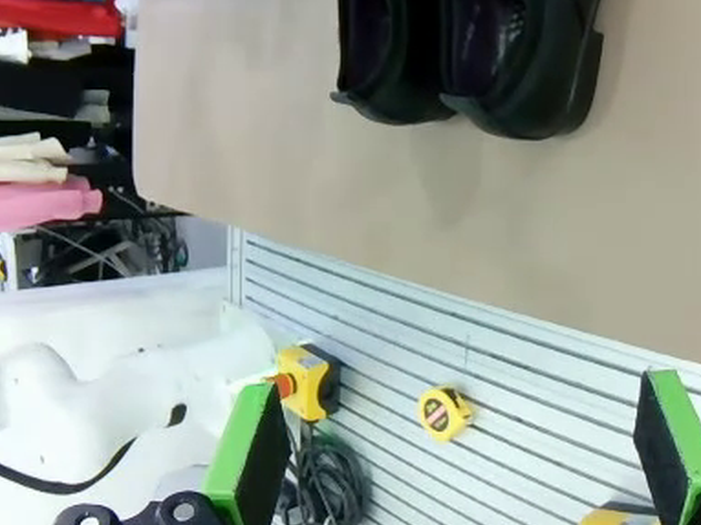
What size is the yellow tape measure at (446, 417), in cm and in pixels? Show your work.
Real span ~ 5.8 cm
Edge pixels: (428, 390), (457, 433)
Span in pixels = sqrt((457 - 428)**2 + (433 - 390)**2) = 52 px
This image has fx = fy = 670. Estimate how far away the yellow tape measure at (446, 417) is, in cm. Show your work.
Depth = focal length * real span / span in pixels = 670 * 5.8 / 52 = 74.7 cm
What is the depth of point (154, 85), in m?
0.904
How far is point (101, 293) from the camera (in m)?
1.894
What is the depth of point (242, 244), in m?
1.023
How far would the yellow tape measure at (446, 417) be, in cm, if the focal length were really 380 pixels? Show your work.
Depth = focal length * real span / span in pixels = 380 * 5.8 / 52 = 42.4 cm
